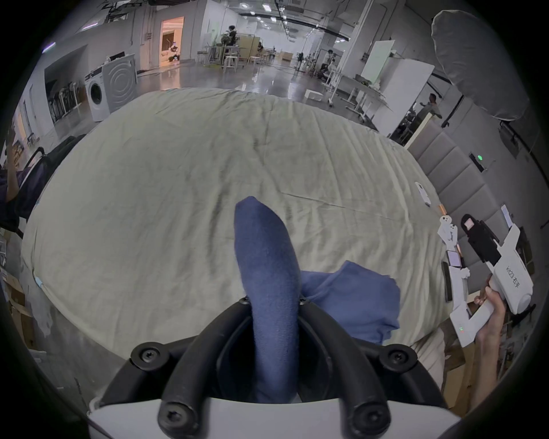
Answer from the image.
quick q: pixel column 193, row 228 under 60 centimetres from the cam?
yes
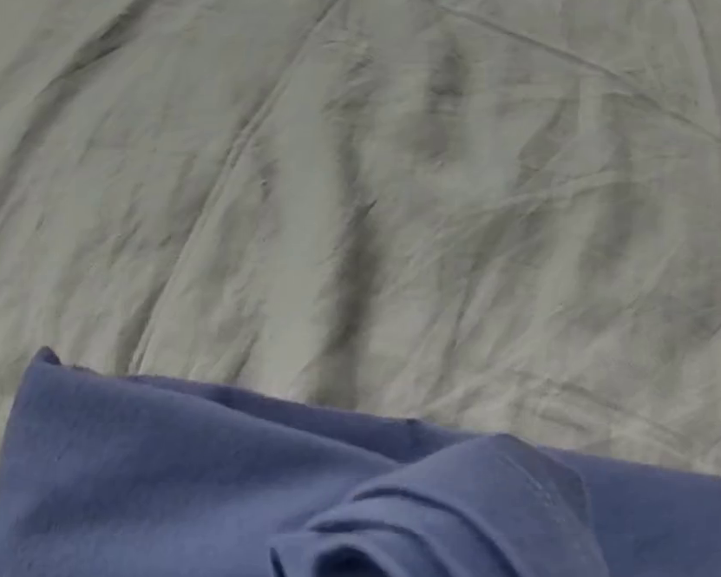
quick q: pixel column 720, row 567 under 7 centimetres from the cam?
no
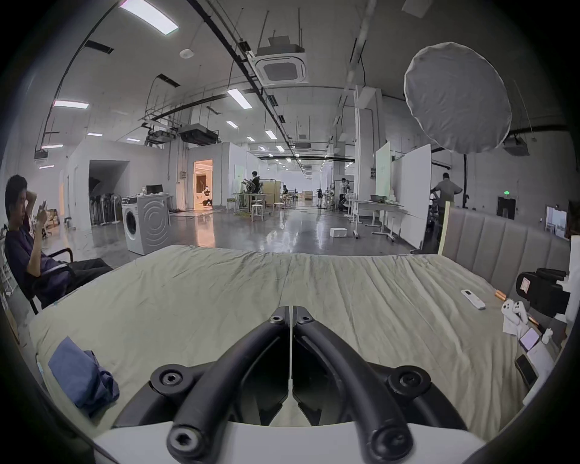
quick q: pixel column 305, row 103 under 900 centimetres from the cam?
yes
